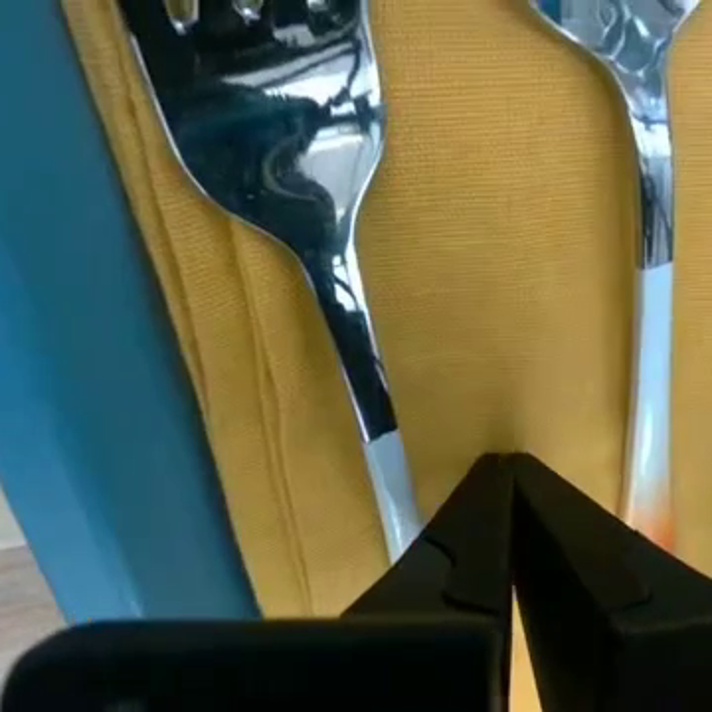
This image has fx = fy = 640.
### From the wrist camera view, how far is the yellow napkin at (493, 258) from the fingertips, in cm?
3.8 cm.

